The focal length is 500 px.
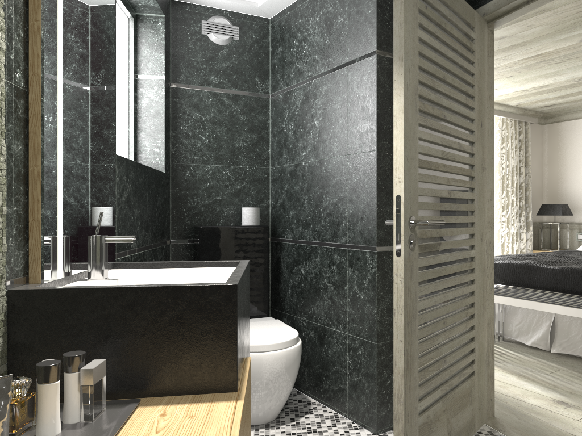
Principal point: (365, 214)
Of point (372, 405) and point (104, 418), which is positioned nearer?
point (104, 418)

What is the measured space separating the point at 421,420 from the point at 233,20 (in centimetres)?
310

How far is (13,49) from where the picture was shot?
1408mm

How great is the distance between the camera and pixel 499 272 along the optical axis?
5041 mm

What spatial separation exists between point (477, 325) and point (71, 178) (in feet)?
7.16

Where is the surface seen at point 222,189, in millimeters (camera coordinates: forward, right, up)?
(3721, -1071, 187)

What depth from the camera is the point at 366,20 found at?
9.53 feet

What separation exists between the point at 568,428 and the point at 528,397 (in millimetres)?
500

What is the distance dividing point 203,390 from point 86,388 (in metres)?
4.97

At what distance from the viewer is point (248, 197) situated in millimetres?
3816

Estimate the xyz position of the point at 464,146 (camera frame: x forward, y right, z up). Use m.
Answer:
(2.71, 0.54, 0.37)

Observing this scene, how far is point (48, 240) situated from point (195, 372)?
61cm

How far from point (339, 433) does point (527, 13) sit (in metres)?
3.25

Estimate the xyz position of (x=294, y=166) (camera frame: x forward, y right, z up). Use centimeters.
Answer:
(359, -51, 35)

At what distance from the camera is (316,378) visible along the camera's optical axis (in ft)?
11.0

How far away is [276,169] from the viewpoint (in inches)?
150

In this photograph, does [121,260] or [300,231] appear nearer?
[121,260]

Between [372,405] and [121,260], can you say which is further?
[372,405]

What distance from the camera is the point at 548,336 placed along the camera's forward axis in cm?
455

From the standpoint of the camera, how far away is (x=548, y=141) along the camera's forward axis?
25.8 feet

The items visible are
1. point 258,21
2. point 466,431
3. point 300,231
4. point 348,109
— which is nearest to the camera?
point 466,431

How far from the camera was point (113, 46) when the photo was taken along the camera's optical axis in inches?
84.2

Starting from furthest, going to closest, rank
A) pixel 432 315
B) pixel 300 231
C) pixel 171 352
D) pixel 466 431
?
pixel 300 231
pixel 466 431
pixel 432 315
pixel 171 352
